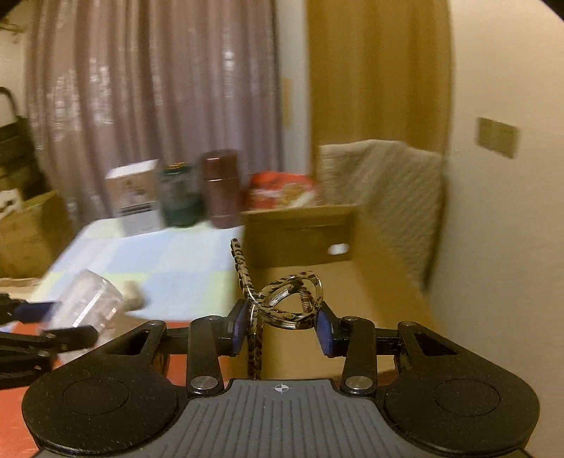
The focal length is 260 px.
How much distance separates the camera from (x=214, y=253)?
0.598 m

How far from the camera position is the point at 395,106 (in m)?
0.675

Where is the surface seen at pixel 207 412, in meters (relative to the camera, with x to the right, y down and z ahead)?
(-0.016, 0.036, 0.047)

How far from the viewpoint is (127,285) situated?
0.440 meters

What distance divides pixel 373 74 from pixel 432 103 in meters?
0.233

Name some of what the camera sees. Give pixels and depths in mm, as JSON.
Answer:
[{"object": "wooden door", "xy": [377, 70], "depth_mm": 614}, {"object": "quilted chair cover", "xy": [387, 183], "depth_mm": 739}]

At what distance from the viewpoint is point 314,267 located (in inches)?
20.99

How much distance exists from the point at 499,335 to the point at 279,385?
86.2 cm

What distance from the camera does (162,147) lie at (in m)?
1.389

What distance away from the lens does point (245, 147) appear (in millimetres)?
1487

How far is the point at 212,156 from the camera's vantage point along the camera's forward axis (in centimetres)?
63.1

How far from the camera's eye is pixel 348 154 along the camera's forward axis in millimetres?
697

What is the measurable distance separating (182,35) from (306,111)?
1.115 metres

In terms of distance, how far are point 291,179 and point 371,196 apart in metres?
0.259

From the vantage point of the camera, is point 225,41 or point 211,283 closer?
point 211,283

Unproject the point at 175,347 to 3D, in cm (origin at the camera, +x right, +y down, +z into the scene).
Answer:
(-3.8, 3.7, 8.5)

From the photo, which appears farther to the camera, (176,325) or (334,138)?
(334,138)

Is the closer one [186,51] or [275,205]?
[275,205]
